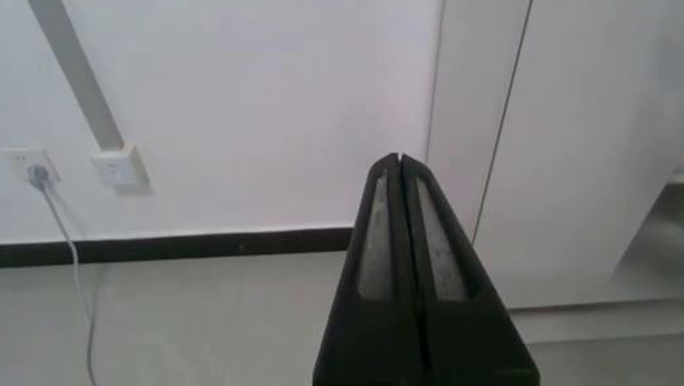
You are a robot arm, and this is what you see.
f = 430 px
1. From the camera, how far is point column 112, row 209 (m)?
Point column 112, row 209 sits about 0.759 metres away.
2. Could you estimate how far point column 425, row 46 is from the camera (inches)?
Depth: 23.6 inches.
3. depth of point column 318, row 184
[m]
About 0.749 metres from the camera.
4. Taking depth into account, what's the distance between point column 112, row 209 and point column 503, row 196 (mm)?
Looks like 648 millimetres.
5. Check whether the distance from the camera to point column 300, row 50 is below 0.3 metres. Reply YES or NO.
NO
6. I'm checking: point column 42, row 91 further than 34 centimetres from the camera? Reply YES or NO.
YES
